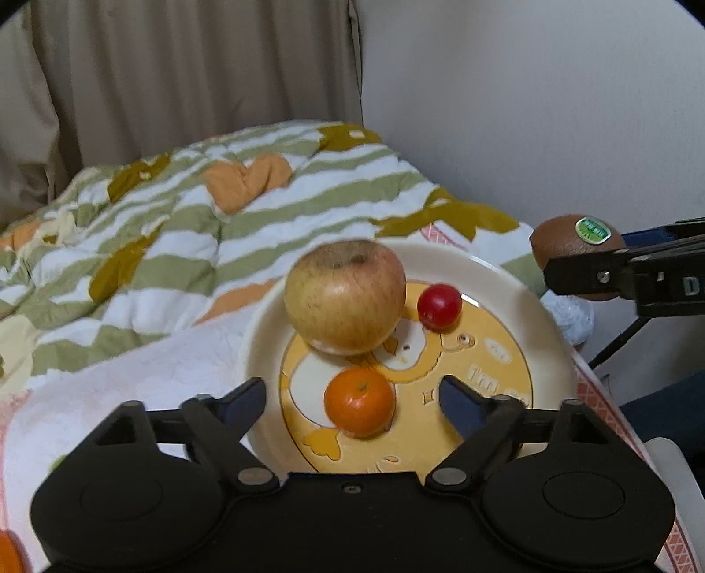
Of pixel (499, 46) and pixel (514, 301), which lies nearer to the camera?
pixel (514, 301)
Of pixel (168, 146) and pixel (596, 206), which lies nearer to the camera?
pixel (596, 206)
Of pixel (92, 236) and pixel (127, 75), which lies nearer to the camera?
pixel (92, 236)
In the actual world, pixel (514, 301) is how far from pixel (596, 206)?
50.3 centimeters
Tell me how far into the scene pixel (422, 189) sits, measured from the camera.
65.3 centimeters
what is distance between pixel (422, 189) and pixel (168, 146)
98.7 centimeters
